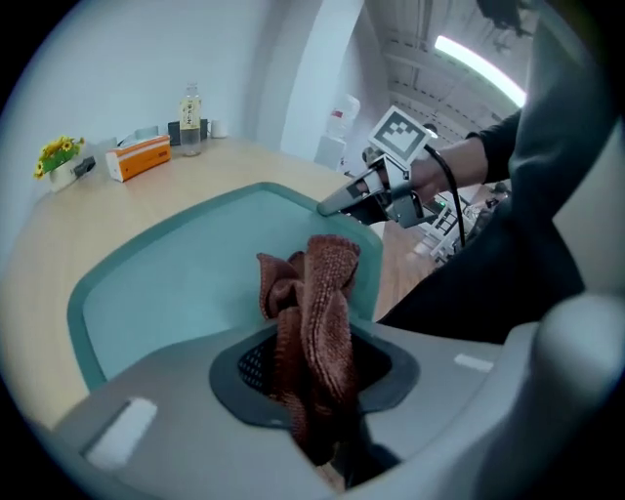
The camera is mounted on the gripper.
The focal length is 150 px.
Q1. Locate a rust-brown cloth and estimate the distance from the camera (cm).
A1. (317, 288), 8.6 cm

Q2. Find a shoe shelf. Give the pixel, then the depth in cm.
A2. No shoe shelf in view.

